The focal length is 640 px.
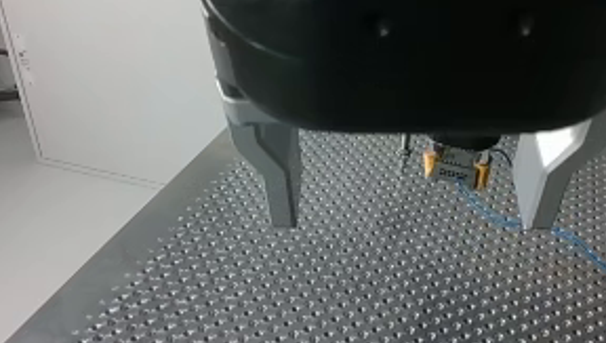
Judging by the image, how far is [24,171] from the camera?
2156 mm

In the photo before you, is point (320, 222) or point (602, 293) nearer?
point (602, 293)

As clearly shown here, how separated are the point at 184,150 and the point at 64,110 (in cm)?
39.4

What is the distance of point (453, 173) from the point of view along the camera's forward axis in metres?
0.626

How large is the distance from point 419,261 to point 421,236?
45 millimetres

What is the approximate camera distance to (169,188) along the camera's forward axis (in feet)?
2.579

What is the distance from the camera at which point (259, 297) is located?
62.7 centimetres

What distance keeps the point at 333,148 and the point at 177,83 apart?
1021 mm

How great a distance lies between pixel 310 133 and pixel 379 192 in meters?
0.167

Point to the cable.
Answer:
(592,257)

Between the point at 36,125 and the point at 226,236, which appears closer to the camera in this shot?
the point at 226,236

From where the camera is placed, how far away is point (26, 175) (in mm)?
2133

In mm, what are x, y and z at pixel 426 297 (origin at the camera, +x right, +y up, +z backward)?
(122, -125, -624)

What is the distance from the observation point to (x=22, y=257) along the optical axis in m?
1.799

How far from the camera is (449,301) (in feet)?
2.032

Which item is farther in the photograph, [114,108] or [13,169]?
[13,169]

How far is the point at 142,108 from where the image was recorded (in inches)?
74.25

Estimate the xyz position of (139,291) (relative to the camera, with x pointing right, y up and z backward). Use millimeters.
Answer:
(-157, -116, -636)
